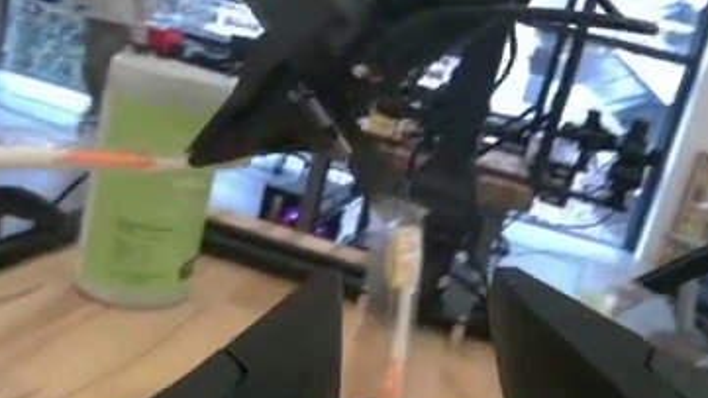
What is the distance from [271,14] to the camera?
34.8 cm

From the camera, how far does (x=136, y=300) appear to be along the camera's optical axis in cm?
56.6

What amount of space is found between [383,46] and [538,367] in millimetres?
274

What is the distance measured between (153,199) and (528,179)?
1.73 meters

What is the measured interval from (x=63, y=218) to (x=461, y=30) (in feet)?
1.57

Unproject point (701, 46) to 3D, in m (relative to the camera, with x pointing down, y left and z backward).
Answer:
(-1.025, -2.325, -4.160)

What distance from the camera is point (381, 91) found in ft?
1.16

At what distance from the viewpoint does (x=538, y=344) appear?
84 millimetres

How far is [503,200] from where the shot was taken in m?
1.97

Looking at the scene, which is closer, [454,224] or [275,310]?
[275,310]

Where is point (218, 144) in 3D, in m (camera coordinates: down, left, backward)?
(-0.032, 0.079, -0.371)

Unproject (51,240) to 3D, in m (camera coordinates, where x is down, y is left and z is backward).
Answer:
(0.041, 0.303, -0.643)

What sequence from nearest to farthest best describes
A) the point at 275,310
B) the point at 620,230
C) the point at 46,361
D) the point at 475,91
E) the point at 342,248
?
the point at 275,310 < the point at 46,361 < the point at 475,91 < the point at 342,248 < the point at 620,230

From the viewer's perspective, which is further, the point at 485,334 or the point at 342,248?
the point at 342,248

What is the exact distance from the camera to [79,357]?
47.5 cm

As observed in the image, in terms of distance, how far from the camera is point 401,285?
0.31 m

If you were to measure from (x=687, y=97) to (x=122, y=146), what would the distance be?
14.446ft

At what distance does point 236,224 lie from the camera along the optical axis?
833 mm

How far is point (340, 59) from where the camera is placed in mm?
334

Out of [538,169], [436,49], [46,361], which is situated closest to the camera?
[436,49]

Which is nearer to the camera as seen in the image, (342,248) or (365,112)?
(365,112)

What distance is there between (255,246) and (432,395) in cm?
31.0

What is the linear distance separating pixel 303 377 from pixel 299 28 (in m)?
0.29
